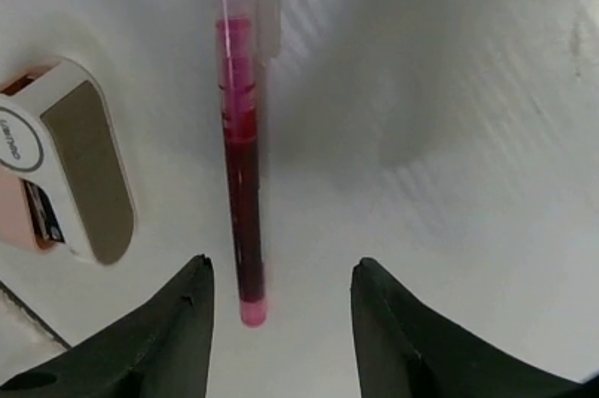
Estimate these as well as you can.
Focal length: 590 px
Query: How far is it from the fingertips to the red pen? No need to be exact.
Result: About 3cm
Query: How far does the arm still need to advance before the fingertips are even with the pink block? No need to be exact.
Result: About 3cm
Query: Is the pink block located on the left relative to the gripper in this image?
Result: Yes
